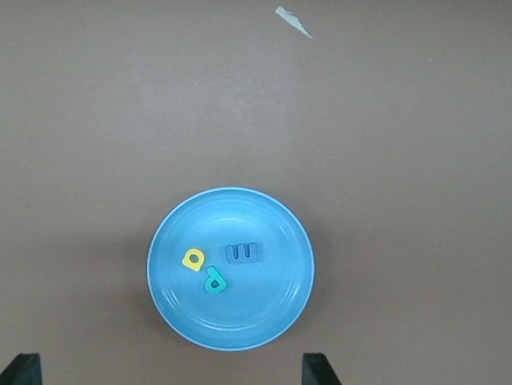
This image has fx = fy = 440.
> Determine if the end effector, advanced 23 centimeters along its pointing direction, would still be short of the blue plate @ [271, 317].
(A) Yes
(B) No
A
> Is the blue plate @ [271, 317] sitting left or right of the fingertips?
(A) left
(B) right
B
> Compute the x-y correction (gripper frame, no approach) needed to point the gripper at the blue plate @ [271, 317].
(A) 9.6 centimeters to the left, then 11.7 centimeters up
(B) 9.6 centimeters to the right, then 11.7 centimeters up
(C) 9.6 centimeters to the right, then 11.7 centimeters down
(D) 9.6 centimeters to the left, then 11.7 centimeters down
C
